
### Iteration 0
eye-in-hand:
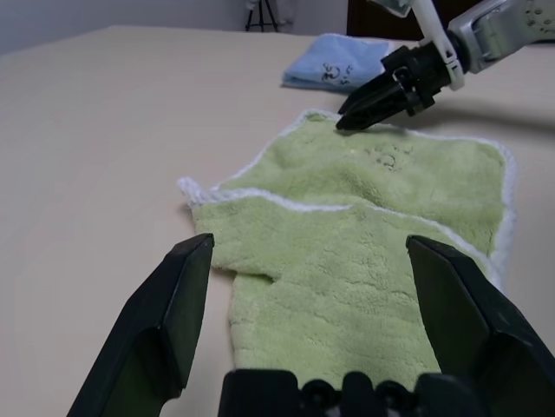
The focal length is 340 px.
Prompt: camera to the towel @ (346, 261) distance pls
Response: 224 mm

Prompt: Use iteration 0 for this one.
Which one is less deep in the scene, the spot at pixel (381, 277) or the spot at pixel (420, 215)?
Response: the spot at pixel (381, 277)


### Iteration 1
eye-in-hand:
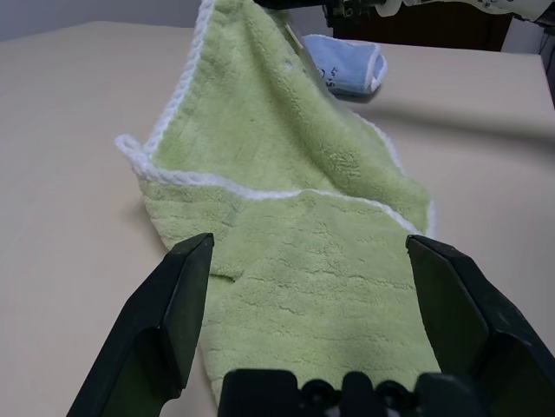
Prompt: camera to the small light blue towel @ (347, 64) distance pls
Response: 504 mm

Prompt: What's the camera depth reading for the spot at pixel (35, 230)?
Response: 283 mm

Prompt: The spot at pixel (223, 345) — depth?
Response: 199 mm

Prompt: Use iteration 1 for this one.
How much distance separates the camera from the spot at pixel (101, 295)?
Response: 229 mm

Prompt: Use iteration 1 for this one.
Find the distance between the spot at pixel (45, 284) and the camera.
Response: 239 mm


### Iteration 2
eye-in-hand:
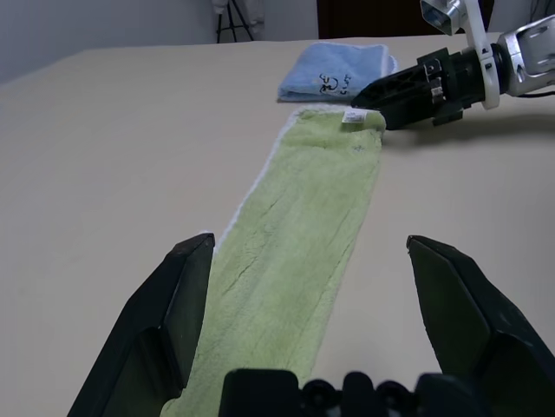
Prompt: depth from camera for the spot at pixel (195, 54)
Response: 840 mm

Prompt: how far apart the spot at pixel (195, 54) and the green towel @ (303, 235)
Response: 734 mm

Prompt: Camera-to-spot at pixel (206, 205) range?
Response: 349 mm


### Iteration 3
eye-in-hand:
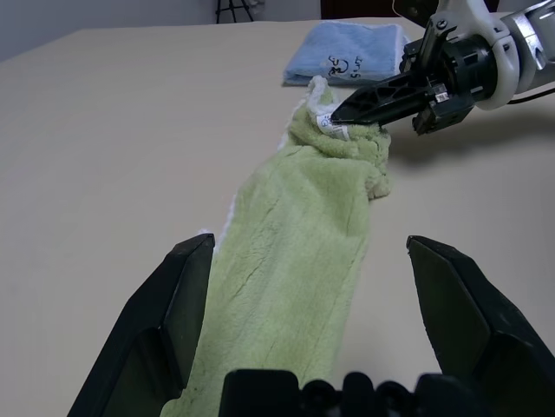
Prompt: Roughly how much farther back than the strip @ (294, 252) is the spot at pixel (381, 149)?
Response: 57 mm


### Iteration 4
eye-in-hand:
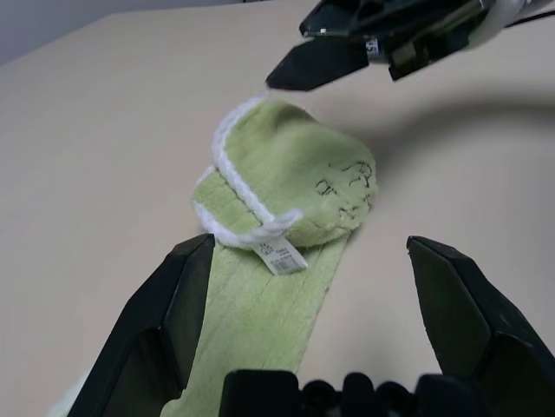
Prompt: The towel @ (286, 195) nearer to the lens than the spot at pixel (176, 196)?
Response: yes

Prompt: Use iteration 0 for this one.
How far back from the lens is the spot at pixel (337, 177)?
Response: 322 mm

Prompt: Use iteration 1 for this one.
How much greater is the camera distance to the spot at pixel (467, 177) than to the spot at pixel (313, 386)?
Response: 282 mm


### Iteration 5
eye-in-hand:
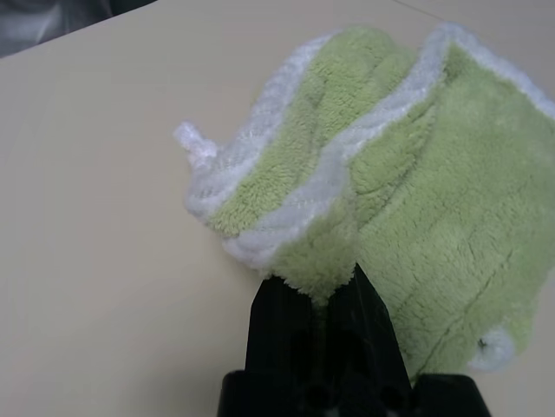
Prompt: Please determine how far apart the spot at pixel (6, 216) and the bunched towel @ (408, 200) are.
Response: 184 mm

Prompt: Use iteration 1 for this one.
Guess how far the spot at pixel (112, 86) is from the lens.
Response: 542 mm

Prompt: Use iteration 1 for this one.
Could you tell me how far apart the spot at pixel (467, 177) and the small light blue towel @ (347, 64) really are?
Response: 259 mm

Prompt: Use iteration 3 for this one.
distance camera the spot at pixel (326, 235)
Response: 258 mm

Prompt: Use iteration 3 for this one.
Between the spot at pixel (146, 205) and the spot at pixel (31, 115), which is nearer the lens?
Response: the spot at pixel (146, 205)

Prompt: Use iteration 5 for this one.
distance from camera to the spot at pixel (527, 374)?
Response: 145 mm

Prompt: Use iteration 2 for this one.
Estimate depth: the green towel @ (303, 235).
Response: 278 mm

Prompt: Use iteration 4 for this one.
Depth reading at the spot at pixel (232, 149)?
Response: 244 mm

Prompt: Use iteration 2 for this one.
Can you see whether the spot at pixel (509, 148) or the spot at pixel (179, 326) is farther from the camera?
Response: the spot at pixel (509, 148)

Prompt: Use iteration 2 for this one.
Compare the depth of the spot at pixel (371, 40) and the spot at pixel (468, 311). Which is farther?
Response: the spot at pixel (371, 40)

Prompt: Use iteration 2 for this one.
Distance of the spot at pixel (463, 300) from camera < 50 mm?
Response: no

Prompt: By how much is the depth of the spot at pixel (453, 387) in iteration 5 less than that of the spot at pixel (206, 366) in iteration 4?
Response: 131 mm

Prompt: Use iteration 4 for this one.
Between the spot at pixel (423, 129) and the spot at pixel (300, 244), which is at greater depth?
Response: the spot at pixel (423, 129)

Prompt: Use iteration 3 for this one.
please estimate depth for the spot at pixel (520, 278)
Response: 220 mm

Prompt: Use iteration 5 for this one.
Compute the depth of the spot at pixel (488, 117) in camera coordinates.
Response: 126 mm

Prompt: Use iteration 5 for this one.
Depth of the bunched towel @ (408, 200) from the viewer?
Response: 113 mm

